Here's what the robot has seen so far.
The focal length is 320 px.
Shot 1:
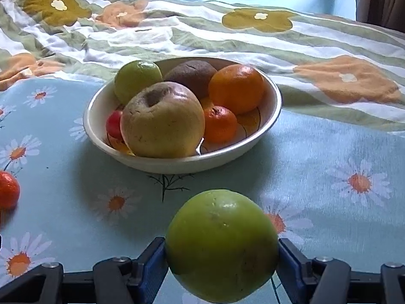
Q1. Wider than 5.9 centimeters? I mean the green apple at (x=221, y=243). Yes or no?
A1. no

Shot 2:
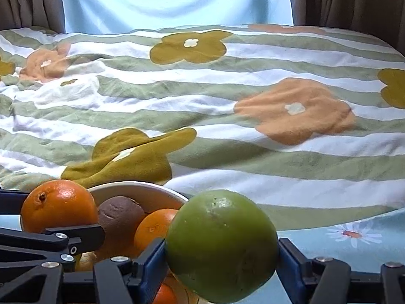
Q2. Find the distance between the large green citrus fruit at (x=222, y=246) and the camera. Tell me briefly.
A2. Approximately 11.2 centimeters.

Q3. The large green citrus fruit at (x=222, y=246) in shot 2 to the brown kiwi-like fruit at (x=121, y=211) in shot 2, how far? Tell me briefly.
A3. The distance is about 19.4 centimeters.

